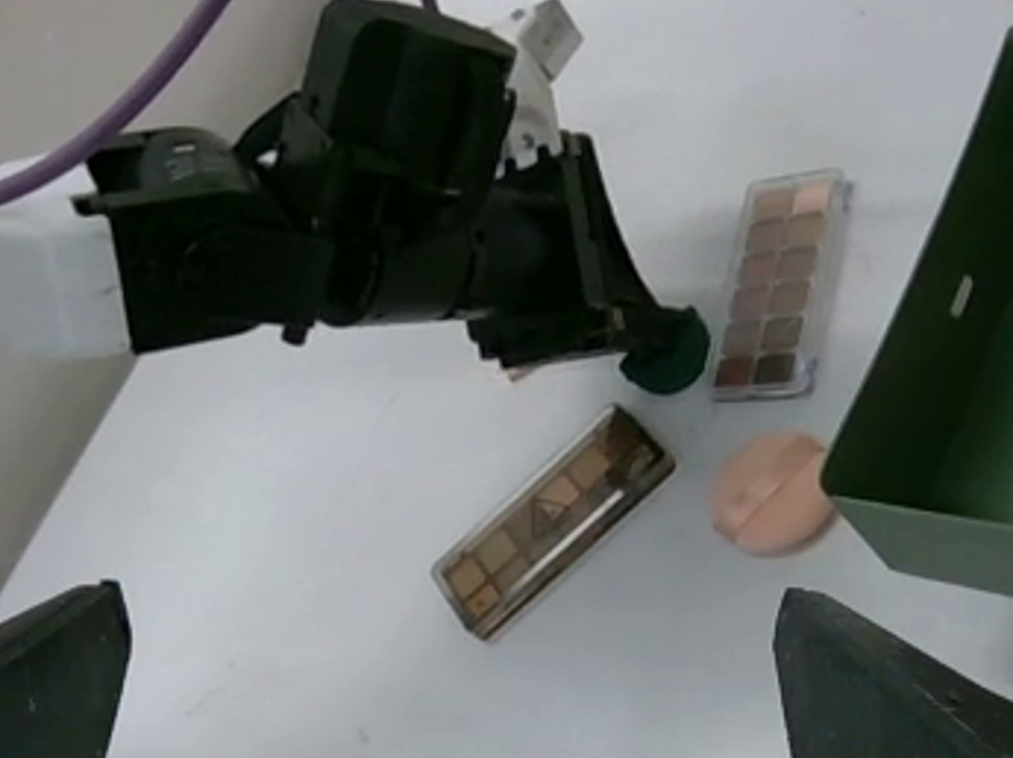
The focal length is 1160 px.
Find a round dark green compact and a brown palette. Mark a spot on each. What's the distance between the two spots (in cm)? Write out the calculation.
Round dark green compact: at (667, 368), depth ≈ 57.1 cm
Brown palette: at (553, 515), depth ≈ 57.1 cm
Offset across the image ≈ 9.2 cm
Depth offset = 57.1 − 57.1 = 0.0 cm
Straight-line distance = √(offset across the image² + depth offset²) = √(9.2² + 0.0²) = 9.2 cm
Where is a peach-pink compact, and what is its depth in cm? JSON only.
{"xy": [770, 489], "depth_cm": 50.5}
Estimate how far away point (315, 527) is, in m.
0.674
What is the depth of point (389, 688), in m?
0.583
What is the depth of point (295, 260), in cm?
39.7
